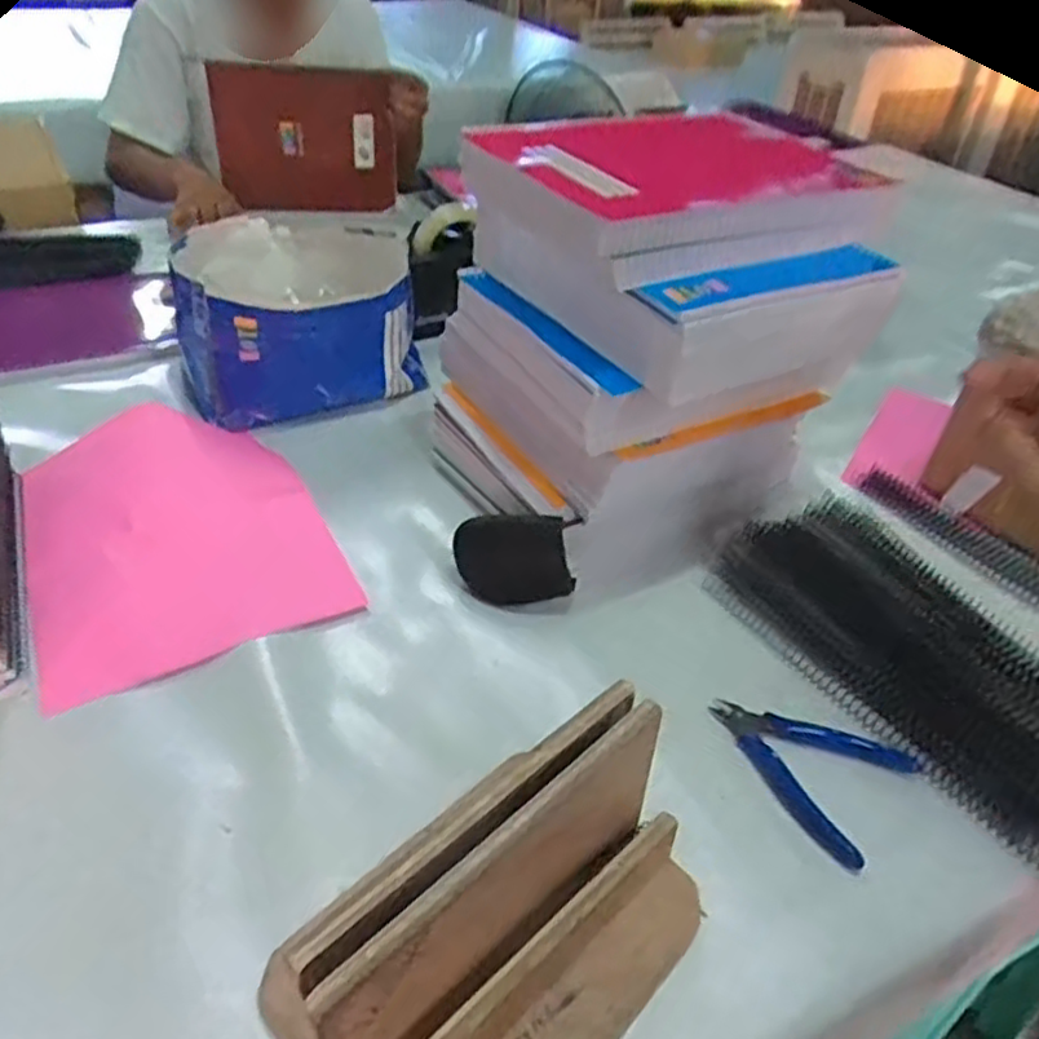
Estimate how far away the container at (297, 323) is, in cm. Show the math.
Edges: (174, 321), (414, 323)
True size ≈ 22.9 cm
Apparent size = √((414 − 174)² + (323 − 321)²) = 240 px
Focal length ≈ 820 px
Depth = focal length × true size / apparent size = 820 × 22.9 / 240 = 78.2 cm
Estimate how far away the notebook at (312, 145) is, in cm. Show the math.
Edges: (214, 136), (395, 136)
True size ≈ 25.0 cm
Apparent size = 395 − 214 = 181 px
Depth = focal length × true size / apparent size = 820 × 25.0 / 181 = 113.3 cm
